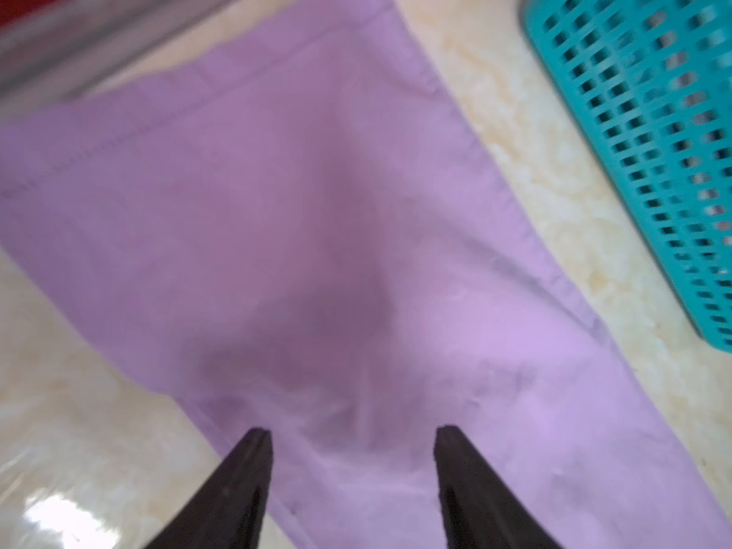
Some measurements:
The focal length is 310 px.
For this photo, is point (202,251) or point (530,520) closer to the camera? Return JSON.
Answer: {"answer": "point (530,520)"}
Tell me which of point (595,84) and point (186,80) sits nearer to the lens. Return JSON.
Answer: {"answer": "point (186,80)"}
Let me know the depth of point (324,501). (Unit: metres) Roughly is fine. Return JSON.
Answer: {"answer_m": 0.13}
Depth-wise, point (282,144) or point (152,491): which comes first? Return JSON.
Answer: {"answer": "point (152,491)"}
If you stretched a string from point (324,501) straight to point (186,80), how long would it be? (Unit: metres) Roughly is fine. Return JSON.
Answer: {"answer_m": 0.17}
